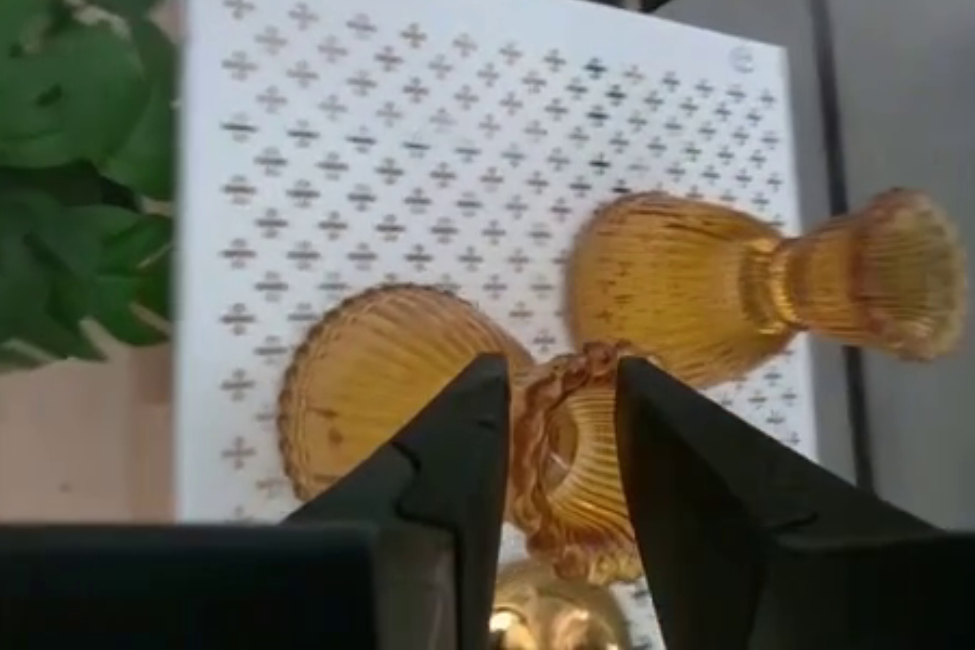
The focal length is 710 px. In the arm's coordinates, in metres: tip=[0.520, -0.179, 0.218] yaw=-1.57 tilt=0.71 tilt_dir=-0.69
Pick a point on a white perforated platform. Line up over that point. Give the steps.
White perforated platform: pixel (432, 109)
Spot straight below the gripper: (404, 385)
Gap right in the picture ≈ 0.012 m
Gap up in the picture ≈ 0.076 m
Picture right, in the arm's axes = (cos(yaw), sin(yaw)) = (cos(-1.57), sin(-1.57)) = (0.001, -1.000)
Picture up, in the arm's axes = (-sin(yaw), cos(yaw)) = (1.000, 0.001)
Move = gap right · picture right + gap up · picture up = 0.012 · (0.001, -1.000) + 0.076 · (1.000, 0.001) = (0.076, -0.012) m
Target = tip + move = (0.520, -0.179) + (0.076, -0.012) = (0.596, -0.191) m
Length of the move = √(0.076² + (-0.012)²) = 0.077 m
Lined up before the move (within 0.02 m)? 0.077 ≥ 0.02, so no
